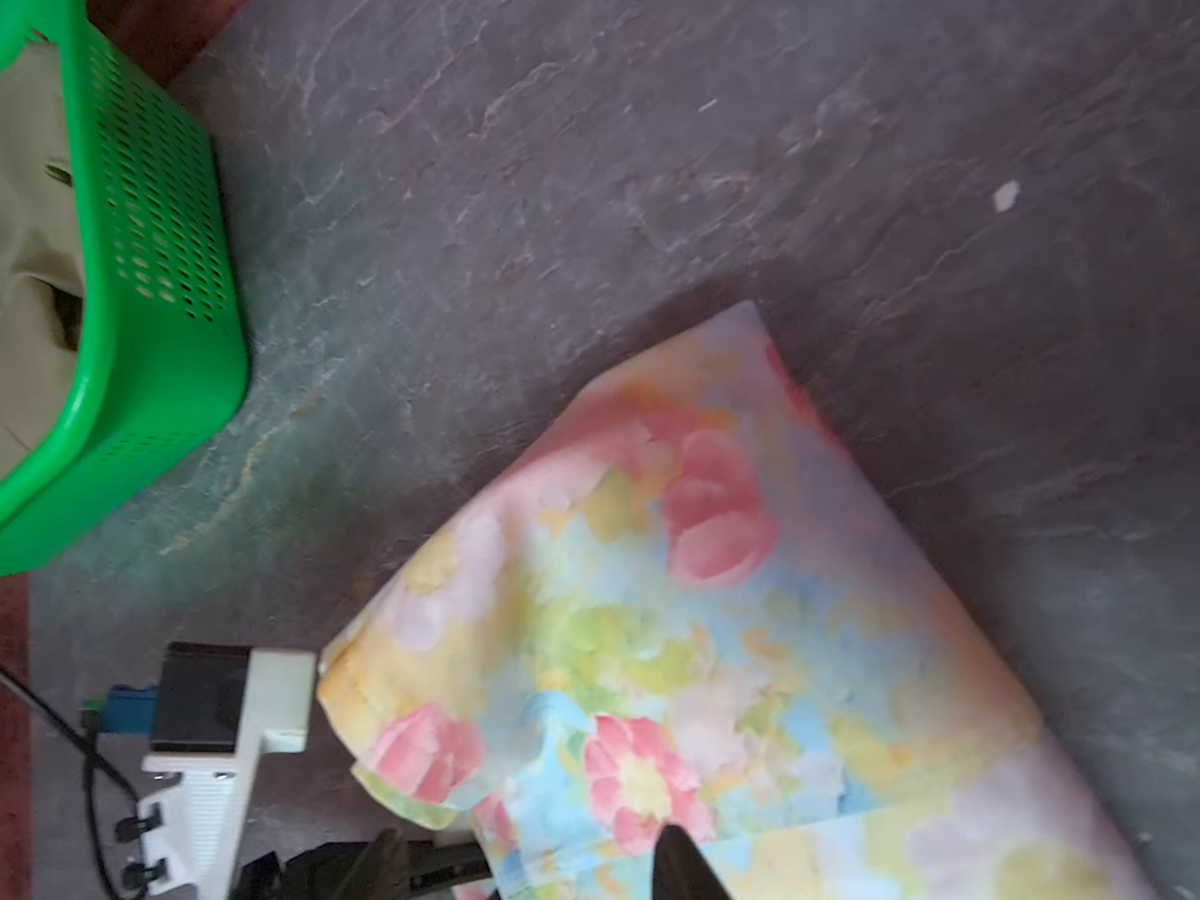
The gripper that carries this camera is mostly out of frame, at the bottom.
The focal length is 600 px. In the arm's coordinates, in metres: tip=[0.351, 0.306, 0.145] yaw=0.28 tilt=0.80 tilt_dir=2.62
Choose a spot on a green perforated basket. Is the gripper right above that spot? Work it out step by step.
Green perforated basket: at (159, 305)
Spot straight below the gripper: (693, 736)
Offset right in the picture ≈ -0.246 m
Offset up in the picture ≈ 0.161 m
Picture right, in the arm's axes = (cos(yaw), sin(yaw)) = (cos(0.28), sin(0.28)) = (0.961, 0.276)
Picture up, in the arm's axes = (-sin(yaw), cos(yaw)) = (-0.276, 0.961)
Move = offset right · picture right + offset up · picture up = -0.246 · (0.961, 0.276) + 0.161 · (-0.276, 0.961) = (-0.281, 0.087) m
New position = tip + move = (0.351, 0.306) + (-0.281, 0.087) = (0.070, 0.393) m
Length of the move = √((-0.281)² + 0.087²) = 0.294 m
Lined up (within 0.02 m)? 0.294 ≥ 0.02, so no
